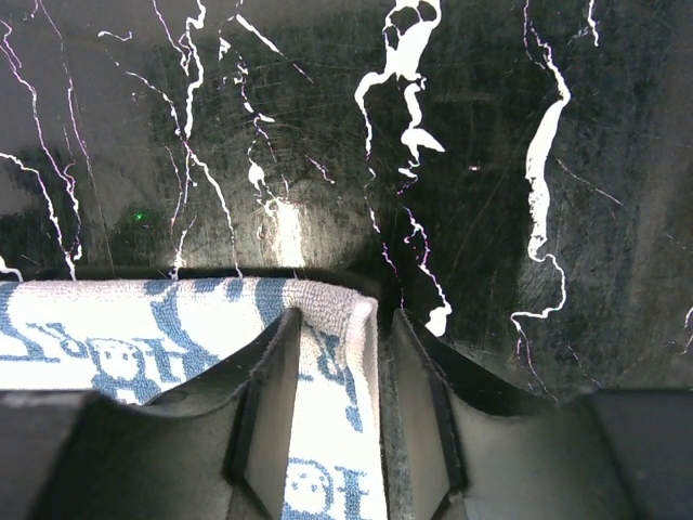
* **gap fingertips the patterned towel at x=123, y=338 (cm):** 9.0
